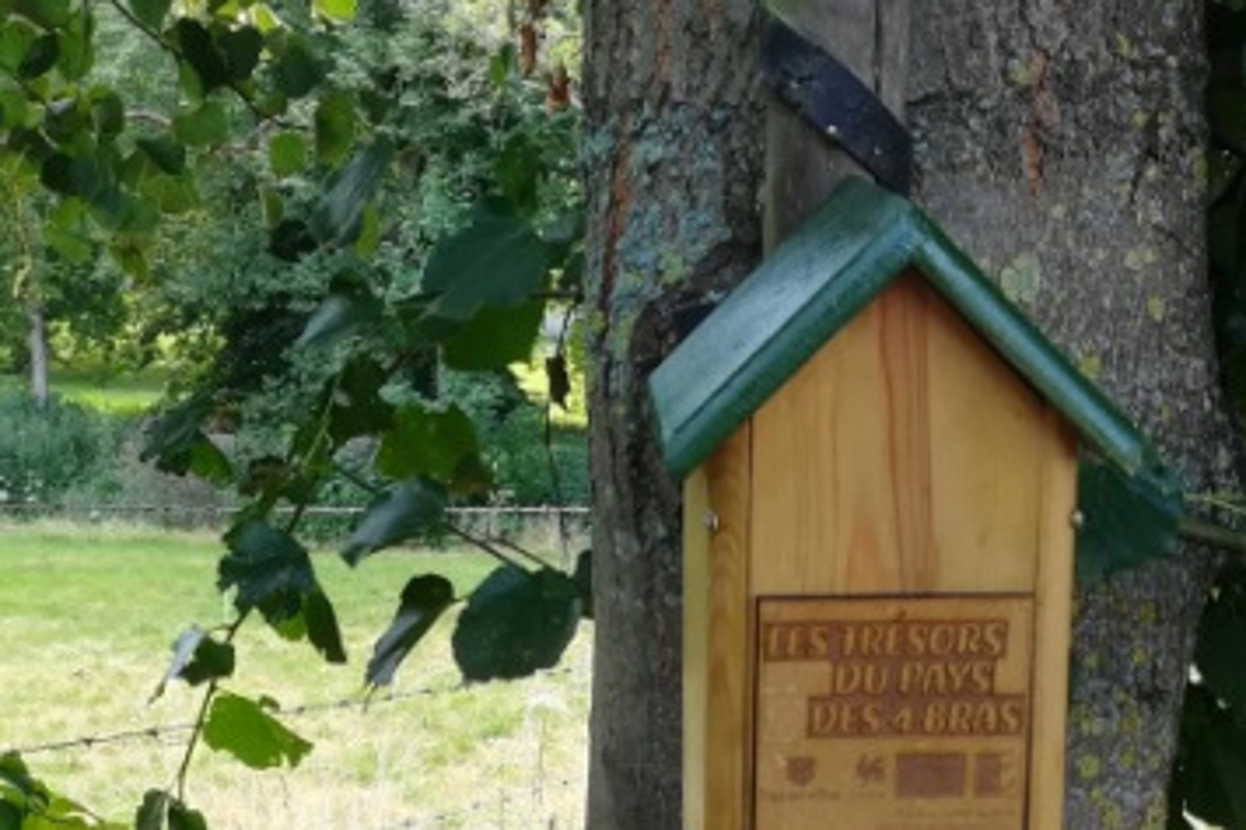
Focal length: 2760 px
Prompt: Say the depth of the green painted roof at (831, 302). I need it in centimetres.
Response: ~93.6 centimetres

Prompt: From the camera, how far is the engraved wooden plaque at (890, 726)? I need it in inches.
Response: ~39.3 inches

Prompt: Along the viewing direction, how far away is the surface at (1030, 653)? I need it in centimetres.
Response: ~99.8 centimetres

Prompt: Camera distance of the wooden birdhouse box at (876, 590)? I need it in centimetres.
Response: ~98.8 centimetres

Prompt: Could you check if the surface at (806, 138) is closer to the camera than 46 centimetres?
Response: no

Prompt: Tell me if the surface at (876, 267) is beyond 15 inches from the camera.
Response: yes

